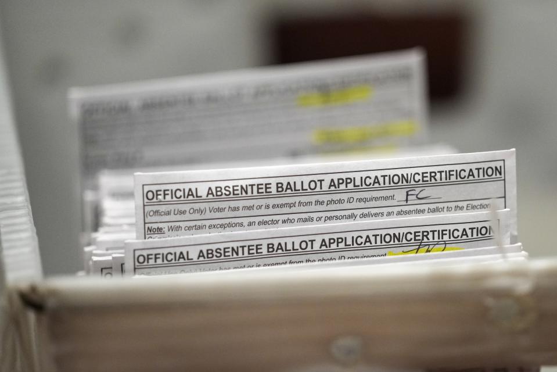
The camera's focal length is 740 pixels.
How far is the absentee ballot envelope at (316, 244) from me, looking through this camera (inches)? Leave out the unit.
10.0
